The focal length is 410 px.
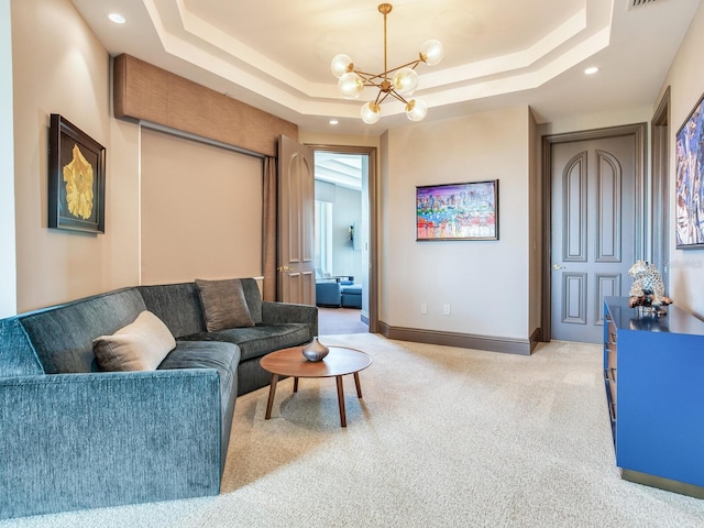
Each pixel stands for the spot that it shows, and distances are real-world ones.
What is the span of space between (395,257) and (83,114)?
131 inches

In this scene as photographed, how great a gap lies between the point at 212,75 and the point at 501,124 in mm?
2811

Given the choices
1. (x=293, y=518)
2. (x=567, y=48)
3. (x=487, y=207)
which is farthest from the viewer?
(x=487, y=207)

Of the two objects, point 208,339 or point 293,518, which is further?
point 208,339

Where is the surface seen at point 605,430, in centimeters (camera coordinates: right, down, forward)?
(149, 98, 239)

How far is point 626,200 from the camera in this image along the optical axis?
4.32 metres

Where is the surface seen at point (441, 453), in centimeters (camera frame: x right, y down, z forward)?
(47, 99, 213)

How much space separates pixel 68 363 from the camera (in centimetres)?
175

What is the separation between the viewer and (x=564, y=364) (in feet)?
12.3

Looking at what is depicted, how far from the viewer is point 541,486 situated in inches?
72.1

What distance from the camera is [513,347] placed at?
13.7 feet

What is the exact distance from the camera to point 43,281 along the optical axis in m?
2.15

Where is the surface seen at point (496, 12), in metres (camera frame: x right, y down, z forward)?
(1.04, -1.80, 2.92)

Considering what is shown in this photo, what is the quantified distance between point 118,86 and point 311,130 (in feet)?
7.46

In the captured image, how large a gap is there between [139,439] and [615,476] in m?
2.13

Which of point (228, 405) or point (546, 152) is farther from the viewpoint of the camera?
point (546, 152)

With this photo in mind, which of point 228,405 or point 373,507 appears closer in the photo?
point 373,507

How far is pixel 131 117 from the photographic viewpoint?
3.13m

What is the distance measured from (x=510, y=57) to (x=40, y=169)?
3617mm

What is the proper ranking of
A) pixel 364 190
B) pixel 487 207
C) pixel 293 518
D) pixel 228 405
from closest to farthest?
pixel 293 518 → pixel 228 405 → pixel 487 207 → pixel 364 190

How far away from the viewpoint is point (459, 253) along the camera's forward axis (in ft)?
14.7

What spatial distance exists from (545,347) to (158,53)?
4.53m

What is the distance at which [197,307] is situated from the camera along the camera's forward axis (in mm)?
3367
